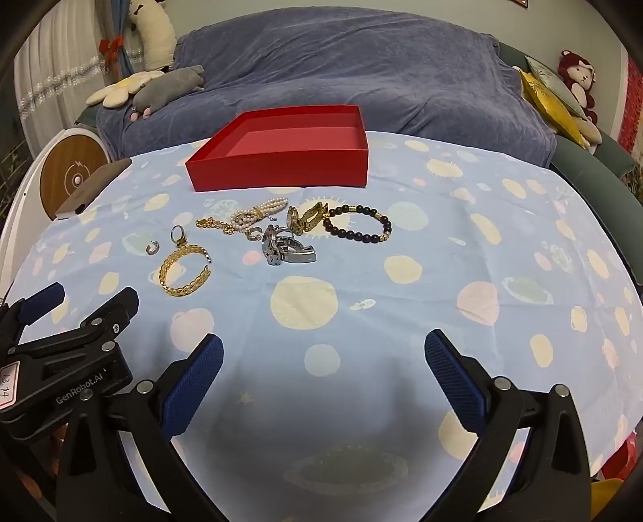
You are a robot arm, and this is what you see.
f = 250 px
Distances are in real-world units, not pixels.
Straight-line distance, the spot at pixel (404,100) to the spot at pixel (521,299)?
about 82.4 centimetres
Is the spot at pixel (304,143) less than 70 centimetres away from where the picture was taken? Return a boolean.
true
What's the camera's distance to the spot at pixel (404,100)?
about 71.9 centimetres
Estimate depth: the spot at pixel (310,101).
about 74.9 centimetres
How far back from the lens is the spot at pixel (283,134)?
about 43.1 centimetres
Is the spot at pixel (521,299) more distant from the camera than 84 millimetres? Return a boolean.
true
